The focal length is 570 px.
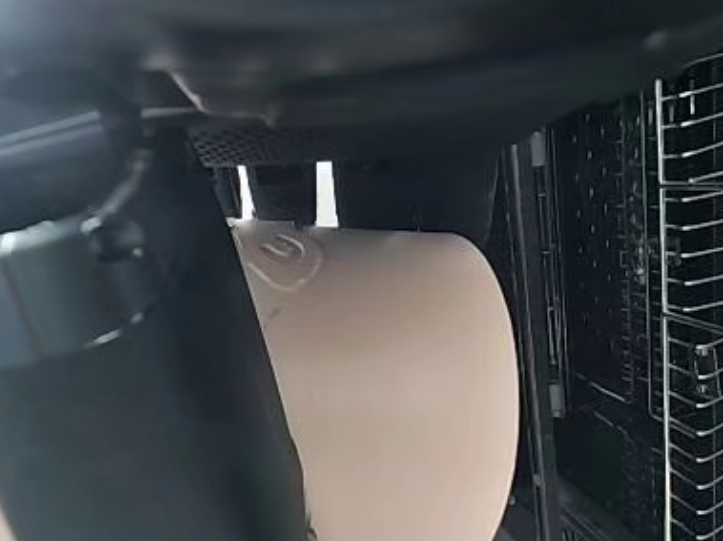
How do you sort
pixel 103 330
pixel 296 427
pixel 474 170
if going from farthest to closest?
pixel 474 170 > pixel 296 427 > pixel 103 330

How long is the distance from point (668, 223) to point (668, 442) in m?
0.153

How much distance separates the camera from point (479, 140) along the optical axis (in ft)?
0.257

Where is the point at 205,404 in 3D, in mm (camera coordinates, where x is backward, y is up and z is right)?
(-60, -15, -17)

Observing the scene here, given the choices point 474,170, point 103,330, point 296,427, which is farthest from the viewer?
point 474,170

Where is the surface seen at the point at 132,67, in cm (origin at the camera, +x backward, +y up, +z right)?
(-5.3, 1.9, -2.2)

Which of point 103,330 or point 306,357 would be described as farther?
point 306,357

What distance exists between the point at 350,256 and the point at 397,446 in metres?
0.032

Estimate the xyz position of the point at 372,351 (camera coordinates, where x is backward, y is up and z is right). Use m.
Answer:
(-0.090, -0.013, 0.002)

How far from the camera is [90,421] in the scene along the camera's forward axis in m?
0.055

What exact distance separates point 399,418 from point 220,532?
35 mm

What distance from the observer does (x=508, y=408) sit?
93 millimetres

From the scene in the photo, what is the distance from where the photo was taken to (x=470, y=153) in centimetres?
10.0

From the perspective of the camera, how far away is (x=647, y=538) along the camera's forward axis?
436 mm

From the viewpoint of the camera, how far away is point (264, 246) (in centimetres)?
9.7

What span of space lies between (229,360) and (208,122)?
0.089 feet

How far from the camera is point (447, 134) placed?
0.238ft

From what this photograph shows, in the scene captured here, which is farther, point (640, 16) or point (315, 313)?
point (315, 313)

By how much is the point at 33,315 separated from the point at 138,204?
1.4cm

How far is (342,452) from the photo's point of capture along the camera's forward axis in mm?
87

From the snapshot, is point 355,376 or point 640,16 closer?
point 640,16

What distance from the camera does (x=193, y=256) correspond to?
0.059m

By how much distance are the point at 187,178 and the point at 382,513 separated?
0.195 feet
